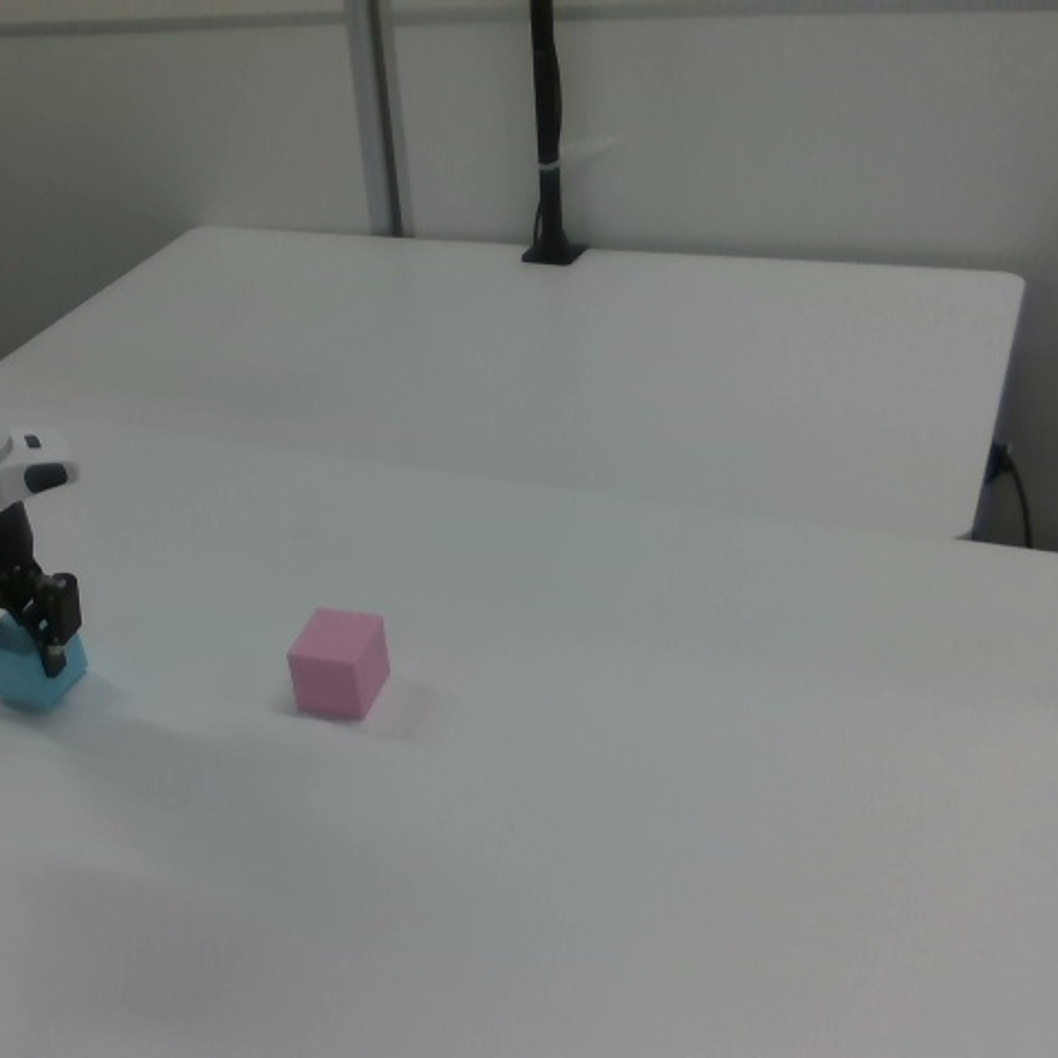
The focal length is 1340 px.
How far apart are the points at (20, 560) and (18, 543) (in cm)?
1.6
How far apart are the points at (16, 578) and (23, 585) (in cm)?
0.8
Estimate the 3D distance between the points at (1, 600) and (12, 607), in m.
0.010
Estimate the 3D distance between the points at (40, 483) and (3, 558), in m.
0.070
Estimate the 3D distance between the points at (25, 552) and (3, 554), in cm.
2.3
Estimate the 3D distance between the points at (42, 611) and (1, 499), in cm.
12.5
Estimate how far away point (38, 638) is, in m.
1.116
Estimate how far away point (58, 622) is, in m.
1.094
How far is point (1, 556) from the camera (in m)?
1.061
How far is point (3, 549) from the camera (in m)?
1.060
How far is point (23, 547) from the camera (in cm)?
107.7
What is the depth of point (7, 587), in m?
1.094
